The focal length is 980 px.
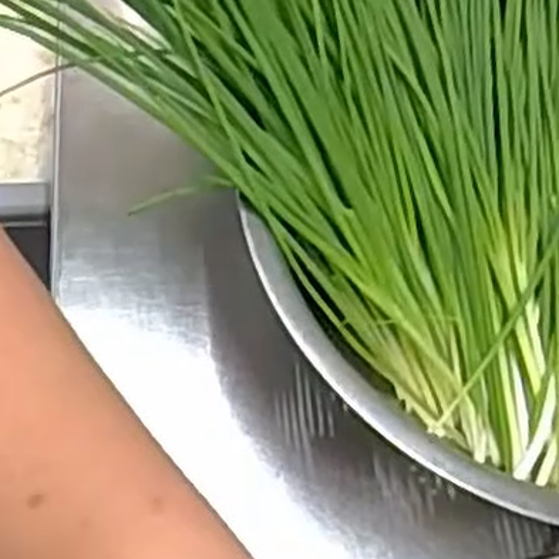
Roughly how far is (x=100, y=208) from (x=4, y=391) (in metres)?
0.159

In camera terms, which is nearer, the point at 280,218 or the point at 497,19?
the point at 280,218

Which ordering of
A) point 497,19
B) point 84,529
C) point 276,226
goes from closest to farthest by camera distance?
point 84,529, point 276,226, point 497,19

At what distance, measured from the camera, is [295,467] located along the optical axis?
402 millimetres

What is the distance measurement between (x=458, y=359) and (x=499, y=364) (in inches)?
0.64

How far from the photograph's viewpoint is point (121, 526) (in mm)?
296

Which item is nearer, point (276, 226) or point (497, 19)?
point (276, 226)

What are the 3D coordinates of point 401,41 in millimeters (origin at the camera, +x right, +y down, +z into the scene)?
(49, -96, 396)

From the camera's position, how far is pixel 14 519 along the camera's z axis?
28.8 cm

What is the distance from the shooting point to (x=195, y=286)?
433mm

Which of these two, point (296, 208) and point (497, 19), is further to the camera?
point (497, 19)

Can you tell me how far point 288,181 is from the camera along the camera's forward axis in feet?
1.215

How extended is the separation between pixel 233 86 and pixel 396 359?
124 millimetres

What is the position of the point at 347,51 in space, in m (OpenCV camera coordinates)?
(0.027, -0.090, 0.387)

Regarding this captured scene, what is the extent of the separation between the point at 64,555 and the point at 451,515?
0.595 ft

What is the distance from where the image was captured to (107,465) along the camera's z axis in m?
0.304

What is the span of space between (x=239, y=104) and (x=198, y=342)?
11.4 cm

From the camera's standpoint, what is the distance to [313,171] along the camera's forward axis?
37.6 centimetres

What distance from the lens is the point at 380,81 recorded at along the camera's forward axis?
391mm

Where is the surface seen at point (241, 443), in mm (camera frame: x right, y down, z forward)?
(-16, 67, 404)

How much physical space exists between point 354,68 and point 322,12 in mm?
26

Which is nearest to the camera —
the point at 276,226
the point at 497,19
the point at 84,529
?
the point at 84,529

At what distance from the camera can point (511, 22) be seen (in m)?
0.425
